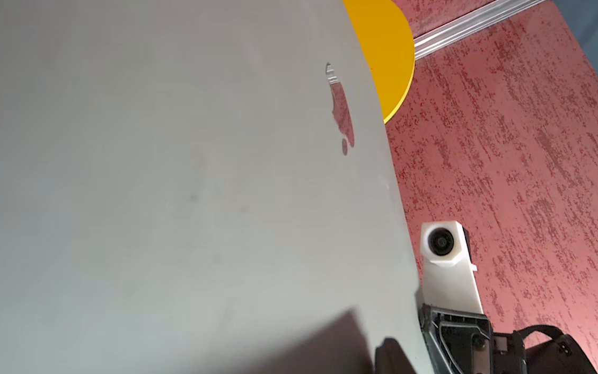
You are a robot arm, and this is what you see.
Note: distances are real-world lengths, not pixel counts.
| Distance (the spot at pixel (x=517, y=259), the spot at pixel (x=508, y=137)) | 24 centimeters. |
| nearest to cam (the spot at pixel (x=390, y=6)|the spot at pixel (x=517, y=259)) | The spot at pixel (x=390, y=6). |
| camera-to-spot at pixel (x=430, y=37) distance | 79 centimeters. |
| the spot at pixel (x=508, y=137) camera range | 74 centimeters. |
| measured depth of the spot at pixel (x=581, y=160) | 69 centimeters. |
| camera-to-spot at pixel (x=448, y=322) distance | 24 centimeters. |
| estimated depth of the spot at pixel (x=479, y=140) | 76 centimeters. |
